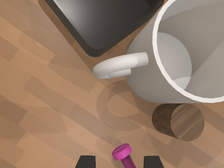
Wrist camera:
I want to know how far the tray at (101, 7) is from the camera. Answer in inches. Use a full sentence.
The tray at (101, 7) lies at roughly 8.3 inches from the camera.
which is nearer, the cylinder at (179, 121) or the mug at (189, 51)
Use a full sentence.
From the camera's viewpoint, the closer of the cylinder at (179, 121) and the mug at (189, 51) is the cylinder.
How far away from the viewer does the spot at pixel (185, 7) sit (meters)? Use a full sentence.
Looking through the camera, the spot at pixel (185, 7) is about 0.161 meters away.
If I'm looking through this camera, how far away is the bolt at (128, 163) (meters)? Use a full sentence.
Along the camera's viewing axis, the bolt at (128, 163) is 0.190 meters out.
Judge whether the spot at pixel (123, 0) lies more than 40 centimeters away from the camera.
No.
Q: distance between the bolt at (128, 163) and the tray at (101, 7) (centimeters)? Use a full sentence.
A string stretched from the bolt at (128, 163) to the tray at (101, 7) would measure 15.7 centimeters.
